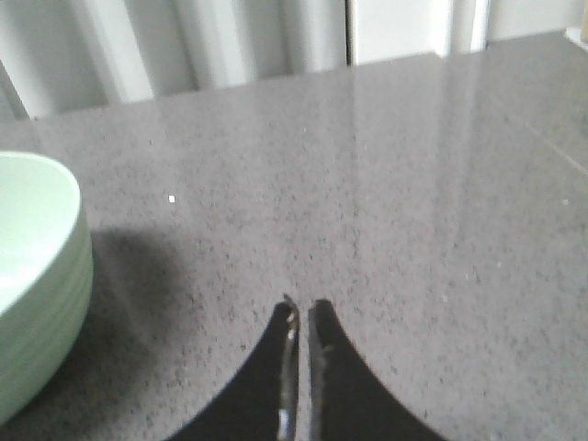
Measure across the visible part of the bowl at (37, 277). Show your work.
Actual size ≈ 13.4 cm
Edge pixels: (46, 157), (46, 383)
Size in the image = 383 - 157 = 226 px
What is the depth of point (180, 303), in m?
0.306
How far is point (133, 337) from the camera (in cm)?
28.6
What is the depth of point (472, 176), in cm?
38.6
